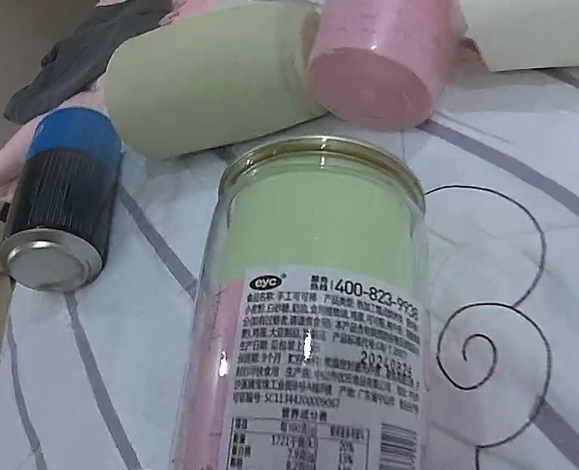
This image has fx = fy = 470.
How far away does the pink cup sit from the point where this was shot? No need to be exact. About 17 centimeters from the camera.
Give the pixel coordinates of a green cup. (213, 78)
